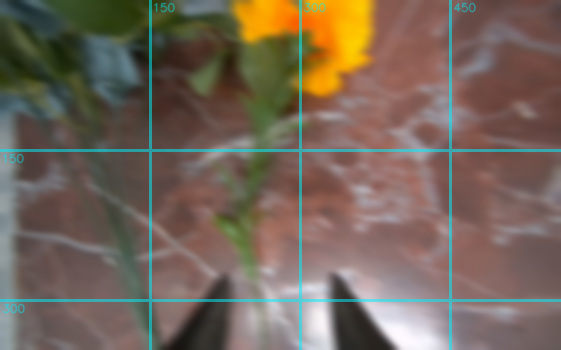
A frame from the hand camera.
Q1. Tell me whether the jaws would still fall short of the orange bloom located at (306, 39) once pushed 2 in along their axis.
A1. Yes.

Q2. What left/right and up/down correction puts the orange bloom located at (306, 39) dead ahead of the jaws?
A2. 0.6 in right and 4.0 in up.

